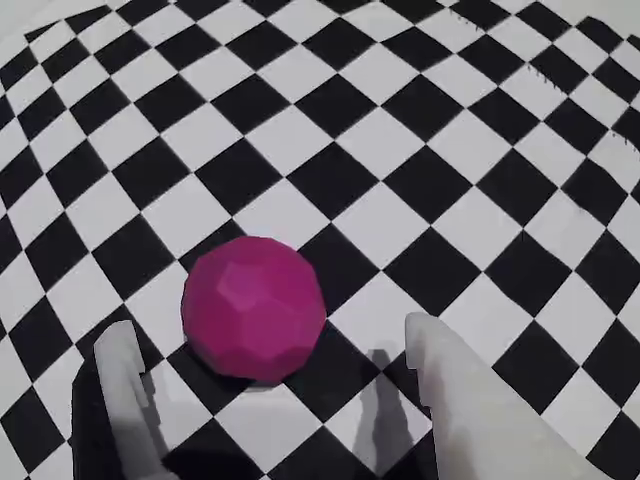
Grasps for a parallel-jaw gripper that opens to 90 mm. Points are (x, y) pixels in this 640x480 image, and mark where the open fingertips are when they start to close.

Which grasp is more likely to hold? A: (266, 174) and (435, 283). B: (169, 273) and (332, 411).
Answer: B

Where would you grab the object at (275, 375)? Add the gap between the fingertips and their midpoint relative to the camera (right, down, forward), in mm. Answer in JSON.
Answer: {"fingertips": [[156, 366], [361, 284]], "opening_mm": 56, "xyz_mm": [-25, 22, 131]}

